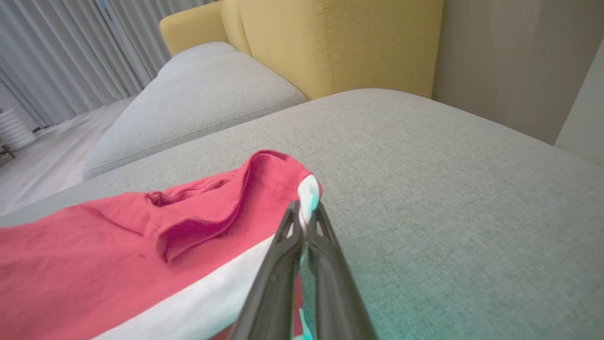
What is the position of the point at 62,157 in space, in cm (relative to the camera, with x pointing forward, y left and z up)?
(167.9, 180.0, 24.4)

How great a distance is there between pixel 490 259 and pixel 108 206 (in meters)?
0.261

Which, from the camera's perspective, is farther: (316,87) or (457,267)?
(316,87)

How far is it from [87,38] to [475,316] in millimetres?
3909

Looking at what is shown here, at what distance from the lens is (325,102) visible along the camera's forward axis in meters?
0.385

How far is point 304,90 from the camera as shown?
61.9cm

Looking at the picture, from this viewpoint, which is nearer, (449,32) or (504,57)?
(504,57)

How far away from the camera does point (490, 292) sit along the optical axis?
0.121 metres

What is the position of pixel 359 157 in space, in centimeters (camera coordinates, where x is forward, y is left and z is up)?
(22.7, -5.5, 3.1)

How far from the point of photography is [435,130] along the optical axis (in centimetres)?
24.8

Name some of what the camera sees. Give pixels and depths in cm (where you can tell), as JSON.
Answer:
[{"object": "garment", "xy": [142, 236]}, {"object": "yellow backrest", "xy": [330, 43], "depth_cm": 46.8}]

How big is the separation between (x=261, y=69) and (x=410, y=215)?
76.6 centimetres

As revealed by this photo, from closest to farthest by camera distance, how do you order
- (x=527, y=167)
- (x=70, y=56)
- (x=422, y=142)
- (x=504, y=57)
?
(x=527, y=167) → (x=422, y=142) → (x=504, y=57) → (x=70, y=56)

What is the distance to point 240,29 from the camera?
1.339 metres

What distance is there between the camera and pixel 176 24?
6.882 feet

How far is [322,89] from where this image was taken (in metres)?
0.547

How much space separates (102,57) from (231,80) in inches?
124.52

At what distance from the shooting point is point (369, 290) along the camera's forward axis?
132 millimetres
